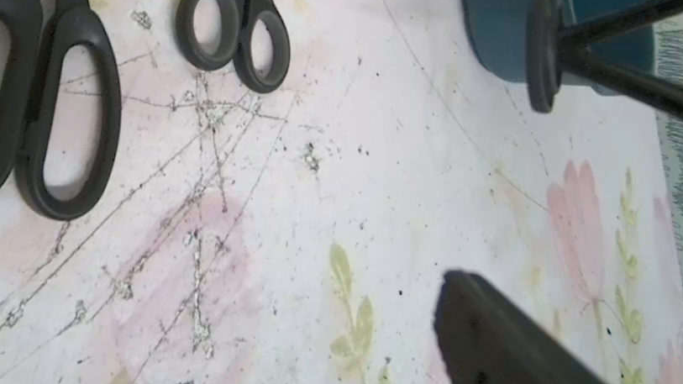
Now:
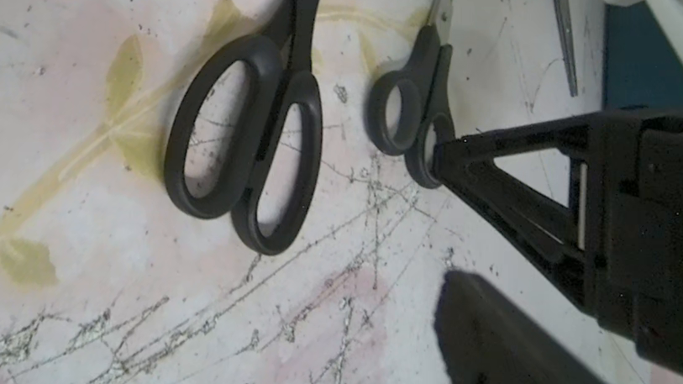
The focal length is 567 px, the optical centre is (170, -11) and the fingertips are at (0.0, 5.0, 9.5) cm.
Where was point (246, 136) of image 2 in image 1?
[11, 99]
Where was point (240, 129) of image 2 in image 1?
[4, 93]
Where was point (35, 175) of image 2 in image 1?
out of view
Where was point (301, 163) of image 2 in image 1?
[102, 108]
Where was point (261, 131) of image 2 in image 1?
[28, 88]
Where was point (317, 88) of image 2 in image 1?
[101, 22]
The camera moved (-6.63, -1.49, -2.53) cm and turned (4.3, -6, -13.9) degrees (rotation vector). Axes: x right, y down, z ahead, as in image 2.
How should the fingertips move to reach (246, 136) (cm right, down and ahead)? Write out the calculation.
Same point in image 1: (11, 99)
Lens distortion: small
Without the rotation = (11, 99) rotated by (-4.3, 6, 13.9) degrees = (45, 106)
Disparity in x = 45 − 246 = -201 px
Pixels from centre = 45 − 170 = -125 px
Depth = (focal length × move right − pixels from centre × move ahead) / disparity = (567 × (-6.63) − (-125) × (-2.53)) / (-201) = (-3759.21 − 316.25) / (-201) = -4075.46 / (-201) = 20.3 cm
Right of the camera ≈ 2.7 cm
Down from the camera ≈ 4.9 cm
From the fingertips = (right, down, depth) − fingertips = (2.7, 4.9, 20.3) − (0.0, 5.0, 9.5) = (2.7, -0.1, 10.8) cm
Between the fingers? no
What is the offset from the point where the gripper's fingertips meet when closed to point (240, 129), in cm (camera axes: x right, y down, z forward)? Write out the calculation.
Same point in image 1: (4, 93)
Lens distortion: small
Without the rotation = (4, 93) rotated by (-4.3, 6, 13.9) degrees = (40, 98)
Disparity in x = 40 − 240 = -200 px
Pixels from centre = 40 − 170 = -130 px
Depth = (focal length × move right − pixels from centre × move ahead) / disparity = (567 × (-6.63) − (-130) × (-2.53)) / (-200) = (-3759.21 − 328.9) / (-200) = -4088.11 / (-200) = 20.4 cm
Right of the camera ≈ 2.5 cm
Down from the camera ≈ 4.7 cm
From the fingertips = (right, down, depth) − fingertips = (2.5, 4.7, 20.4) − (0.0, 5.0, 9.5) = (2.5, -0.3, 10.9) cm
Between the fingers? no
